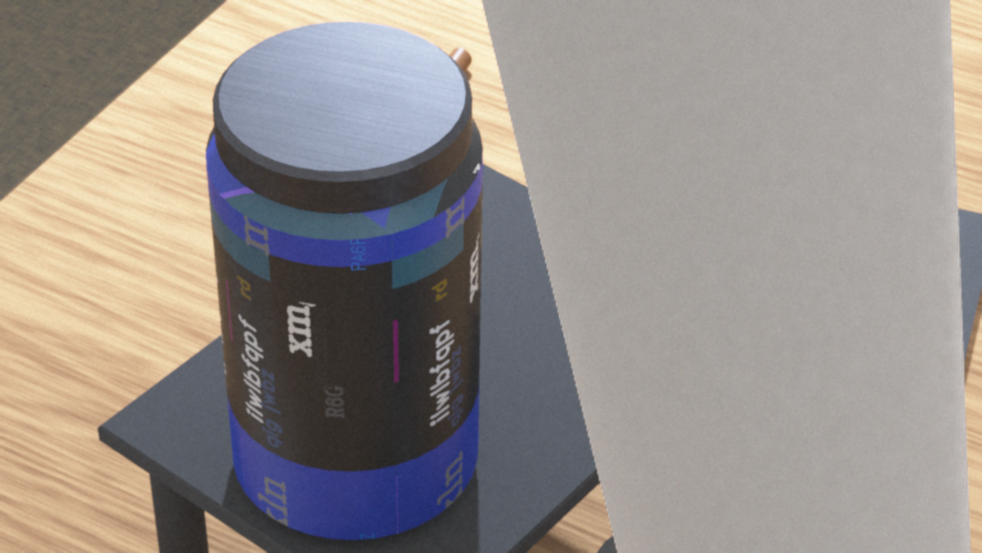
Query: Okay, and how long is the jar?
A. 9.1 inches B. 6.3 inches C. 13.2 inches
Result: B. 6.3 inches
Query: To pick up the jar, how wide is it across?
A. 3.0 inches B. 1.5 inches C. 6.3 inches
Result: A. 3.0 inches
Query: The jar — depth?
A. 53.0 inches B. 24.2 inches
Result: B. 24.2 inches
